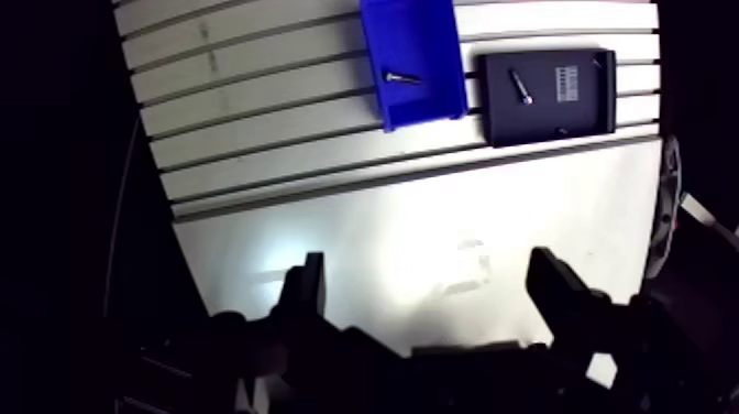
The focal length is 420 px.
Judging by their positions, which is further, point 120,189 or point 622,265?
point 120,189

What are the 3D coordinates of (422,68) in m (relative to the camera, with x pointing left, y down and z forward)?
(-0.090, -0.185, 0.522)

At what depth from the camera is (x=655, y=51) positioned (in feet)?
1.673

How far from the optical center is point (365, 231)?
1.986ft

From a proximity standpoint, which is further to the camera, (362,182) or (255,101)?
(362,182)

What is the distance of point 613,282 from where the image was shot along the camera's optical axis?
67.9cm

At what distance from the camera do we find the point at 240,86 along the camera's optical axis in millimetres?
523

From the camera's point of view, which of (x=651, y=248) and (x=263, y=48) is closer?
(x=263, y=48)

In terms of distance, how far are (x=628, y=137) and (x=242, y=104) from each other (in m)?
0.594

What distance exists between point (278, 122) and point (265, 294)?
279 mm

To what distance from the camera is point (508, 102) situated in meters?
0.540

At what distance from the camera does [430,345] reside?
0.702 metres

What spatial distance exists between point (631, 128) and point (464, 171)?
0.307 meters

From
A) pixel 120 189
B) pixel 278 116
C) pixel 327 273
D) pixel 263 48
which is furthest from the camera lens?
pixel 120 189

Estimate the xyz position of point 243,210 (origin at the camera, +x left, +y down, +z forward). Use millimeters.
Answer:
(156, -1, 585)

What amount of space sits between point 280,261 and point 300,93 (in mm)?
250

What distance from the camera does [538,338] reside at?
0.745 metres

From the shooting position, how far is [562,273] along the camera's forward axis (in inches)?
5.45

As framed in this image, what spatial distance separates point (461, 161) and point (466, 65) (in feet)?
0.445

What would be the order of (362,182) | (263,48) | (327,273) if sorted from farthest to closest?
(327,273) > (362,182) > (263,48)

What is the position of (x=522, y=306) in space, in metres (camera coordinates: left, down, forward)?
(-0.294, 0.165, 0.679)

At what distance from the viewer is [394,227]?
1.980 feet

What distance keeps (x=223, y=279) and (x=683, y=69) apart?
1.876 m
